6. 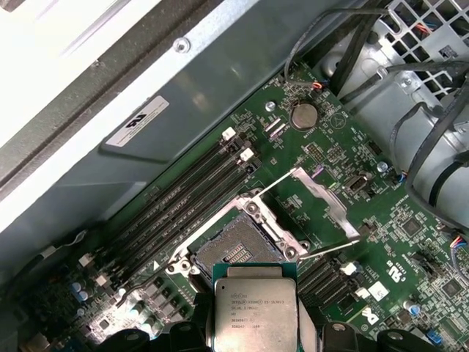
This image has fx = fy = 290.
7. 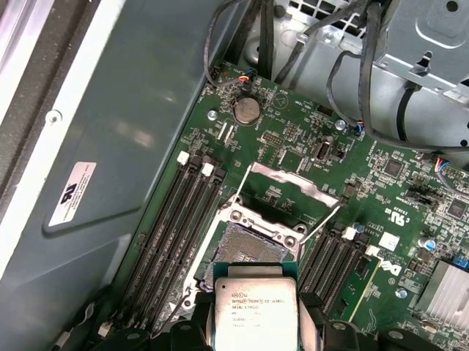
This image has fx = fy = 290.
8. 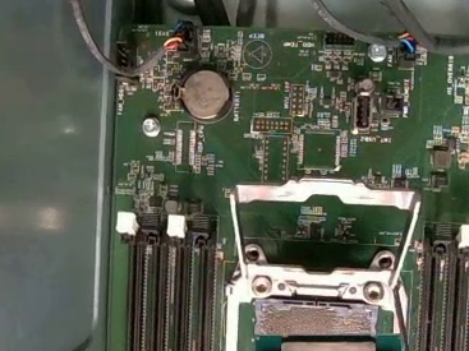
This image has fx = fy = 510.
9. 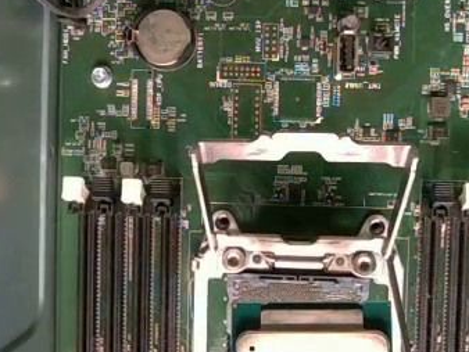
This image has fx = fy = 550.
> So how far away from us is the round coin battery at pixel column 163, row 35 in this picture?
195 mm.
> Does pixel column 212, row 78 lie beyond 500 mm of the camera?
No.
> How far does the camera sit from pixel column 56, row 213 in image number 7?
122 mm.
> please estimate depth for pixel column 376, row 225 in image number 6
230 mm.
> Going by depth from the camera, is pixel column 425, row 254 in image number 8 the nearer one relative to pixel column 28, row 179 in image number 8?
No.
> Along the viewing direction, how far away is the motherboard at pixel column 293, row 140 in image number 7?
229 mm.
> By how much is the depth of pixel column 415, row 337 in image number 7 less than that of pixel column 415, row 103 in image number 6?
149 mm.
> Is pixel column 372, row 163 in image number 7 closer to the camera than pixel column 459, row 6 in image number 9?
No.
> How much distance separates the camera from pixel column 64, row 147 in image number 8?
189 mm.
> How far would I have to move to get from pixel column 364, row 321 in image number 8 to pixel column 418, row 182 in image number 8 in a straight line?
62 mm.
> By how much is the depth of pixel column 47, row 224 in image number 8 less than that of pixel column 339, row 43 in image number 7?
60 mm.
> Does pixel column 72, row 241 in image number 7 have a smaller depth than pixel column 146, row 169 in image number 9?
Yes.
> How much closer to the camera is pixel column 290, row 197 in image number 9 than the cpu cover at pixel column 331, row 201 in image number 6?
31 mm.
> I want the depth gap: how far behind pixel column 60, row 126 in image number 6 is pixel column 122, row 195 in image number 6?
142 mm.
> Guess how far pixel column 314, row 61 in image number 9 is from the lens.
195 mm.
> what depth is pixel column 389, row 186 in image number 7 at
225 mm.
